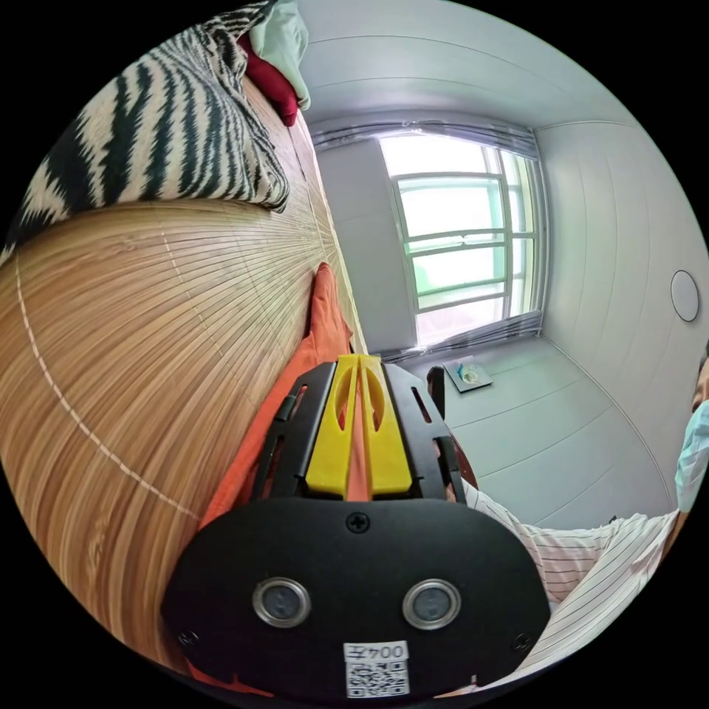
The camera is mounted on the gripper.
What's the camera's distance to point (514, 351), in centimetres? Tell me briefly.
Point (514, 351) is at a depth of 252 cm.
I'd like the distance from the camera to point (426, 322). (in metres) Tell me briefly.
Measured from the camera, point (426, 322) is 2.66 m away.
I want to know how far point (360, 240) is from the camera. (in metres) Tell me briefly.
From where the picture was taken, point (360, 240) is about 1.99 m away.
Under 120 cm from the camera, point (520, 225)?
No.
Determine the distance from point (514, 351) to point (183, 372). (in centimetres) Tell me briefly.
Between point (514, 351) and point (183, 372), the distance is 338 cm.
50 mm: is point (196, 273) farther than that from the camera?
Yes.
